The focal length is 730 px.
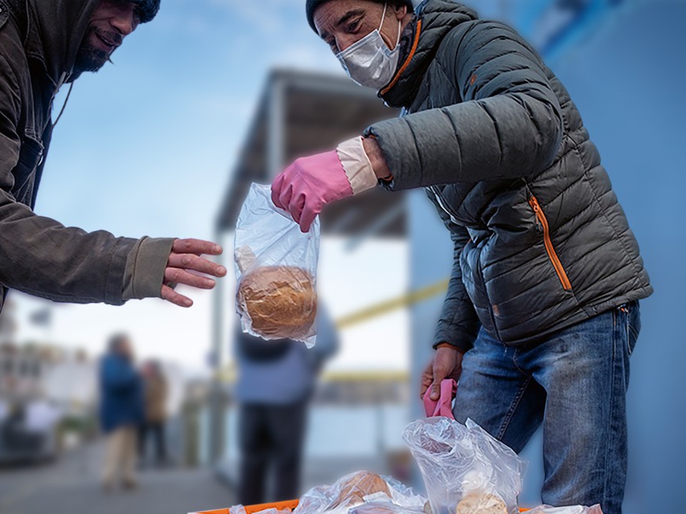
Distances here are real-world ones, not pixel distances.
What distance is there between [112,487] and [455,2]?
16.4 feet

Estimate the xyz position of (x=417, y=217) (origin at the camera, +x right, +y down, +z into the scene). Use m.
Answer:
(0.47, -0.25, 4.60)

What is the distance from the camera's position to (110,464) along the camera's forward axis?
524cm

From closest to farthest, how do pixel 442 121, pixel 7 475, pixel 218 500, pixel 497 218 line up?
1. pixel 442 121
2. pixel 497 218
3. pixel 218 500
4. pixel 7 475

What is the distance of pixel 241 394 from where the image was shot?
129 inches

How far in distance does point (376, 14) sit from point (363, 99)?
3.64 metres

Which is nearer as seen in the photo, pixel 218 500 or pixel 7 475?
pixel 218 500

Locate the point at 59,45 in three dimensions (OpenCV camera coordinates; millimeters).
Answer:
(-414, -310, 1062)

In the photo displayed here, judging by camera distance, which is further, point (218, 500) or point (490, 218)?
point (218, 500)

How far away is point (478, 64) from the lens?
956 millimetres

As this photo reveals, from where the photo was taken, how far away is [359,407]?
5583 millimetres

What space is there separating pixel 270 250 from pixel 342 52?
356 mm

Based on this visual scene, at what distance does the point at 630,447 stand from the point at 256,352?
159cm

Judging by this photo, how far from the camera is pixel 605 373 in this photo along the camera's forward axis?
98cm

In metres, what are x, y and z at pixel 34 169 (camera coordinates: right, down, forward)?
(-0.45, -0.13, 1.07)

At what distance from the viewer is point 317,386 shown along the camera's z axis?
3.41 metres

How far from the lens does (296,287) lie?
101 centimetres

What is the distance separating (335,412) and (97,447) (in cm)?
199

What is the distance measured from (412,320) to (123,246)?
377cm

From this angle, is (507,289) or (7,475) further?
(7,475)

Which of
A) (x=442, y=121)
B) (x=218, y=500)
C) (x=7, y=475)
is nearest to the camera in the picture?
(x=442, y=121)

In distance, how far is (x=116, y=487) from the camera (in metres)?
5.30

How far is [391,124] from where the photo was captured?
0.83 meters
